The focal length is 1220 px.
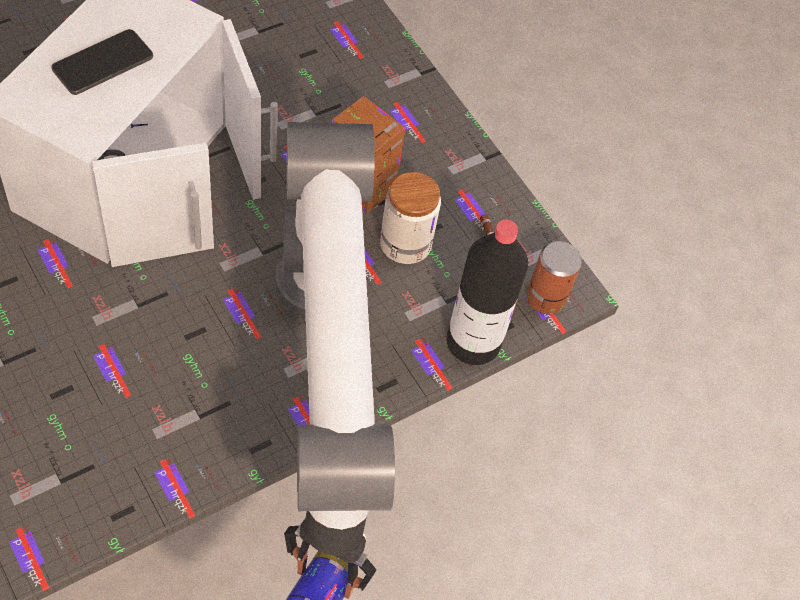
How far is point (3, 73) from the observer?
213.7 cm

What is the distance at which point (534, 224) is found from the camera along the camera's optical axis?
2.076m

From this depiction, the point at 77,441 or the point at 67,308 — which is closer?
the point at 77,441

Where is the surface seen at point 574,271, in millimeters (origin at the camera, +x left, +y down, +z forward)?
(-270, -44, 1886)

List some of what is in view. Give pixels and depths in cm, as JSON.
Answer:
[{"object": "bottle", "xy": [487, 295], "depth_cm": 174.8}, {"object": "phone", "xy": [102, 61], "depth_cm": 182.5}]

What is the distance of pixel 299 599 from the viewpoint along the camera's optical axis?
5.139 ft

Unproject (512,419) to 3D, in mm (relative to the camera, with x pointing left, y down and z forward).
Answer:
(-247, 263, 2684)

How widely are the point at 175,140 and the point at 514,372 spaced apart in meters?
1.021

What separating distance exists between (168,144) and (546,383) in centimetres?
108.1

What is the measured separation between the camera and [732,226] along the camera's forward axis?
9.928 feet

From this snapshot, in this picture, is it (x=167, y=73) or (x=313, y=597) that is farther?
(x=167, y=73)

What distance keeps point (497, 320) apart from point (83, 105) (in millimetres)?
685

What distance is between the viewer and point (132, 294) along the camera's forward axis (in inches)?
75.88

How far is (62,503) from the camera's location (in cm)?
173.6

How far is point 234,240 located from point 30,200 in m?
0.326

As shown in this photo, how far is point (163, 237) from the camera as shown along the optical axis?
191.9 centimetres

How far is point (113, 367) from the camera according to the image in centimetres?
185.7
